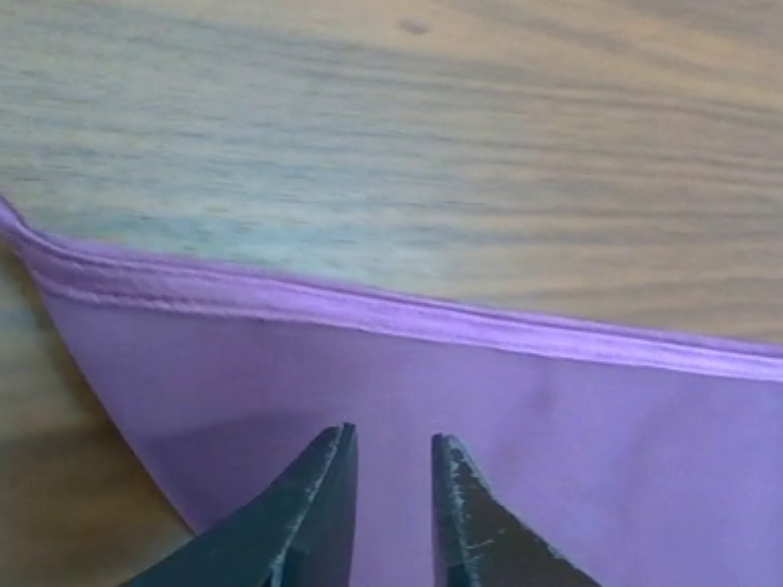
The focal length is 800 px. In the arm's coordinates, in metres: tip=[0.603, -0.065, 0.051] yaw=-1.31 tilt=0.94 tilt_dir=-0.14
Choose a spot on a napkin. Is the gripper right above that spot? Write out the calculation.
Napkin: at (584, 453)
Spot straight below the gripper: (334, 427)
Error right in the image ≈ 0.071 m
Error up in the image ≈ -0.012 m
Image right, in the arm's axes = (cos(yaw), sin(yaw)) = (cos(-1.31), sin(-1.31)) = (0.258, -0.966)
Image up, in the arm's axes = (-sin(yaw), cos(yaw)) = (0.966, 0.258)
Move = error right * image right + error up * image up = 0.071 * (0.258, -0.966) + (-0.012) * (0.966, 0.258) = (0.007, -0.072) m
Goal = tip + move = (0.603, -0.065) + (0.007, -0.072) = (0.610, -0.137) m
Length of the move = sqrt(0.007^2 + (-0.072)^2) = 0.072 m
Lined up (within 0.02 m)? 0.072 >= 0.02, so no
